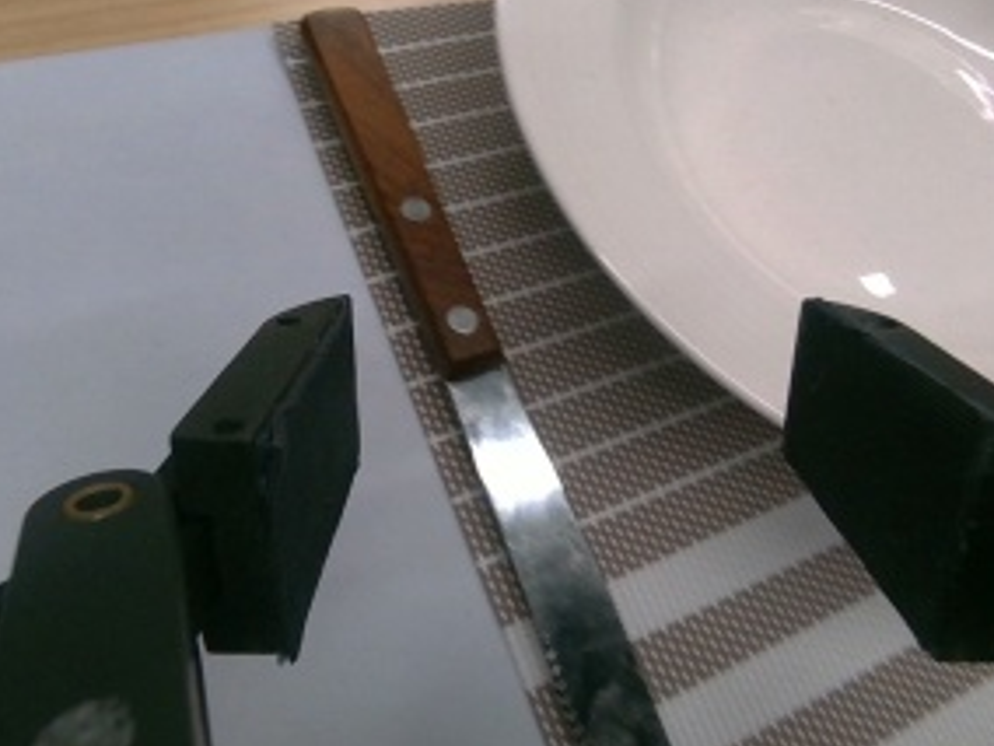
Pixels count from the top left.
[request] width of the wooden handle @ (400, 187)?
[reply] 1.3 centimetres
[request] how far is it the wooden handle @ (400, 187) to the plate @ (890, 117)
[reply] 13.8 centimetres
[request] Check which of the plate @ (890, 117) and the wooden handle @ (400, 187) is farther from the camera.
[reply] The plate
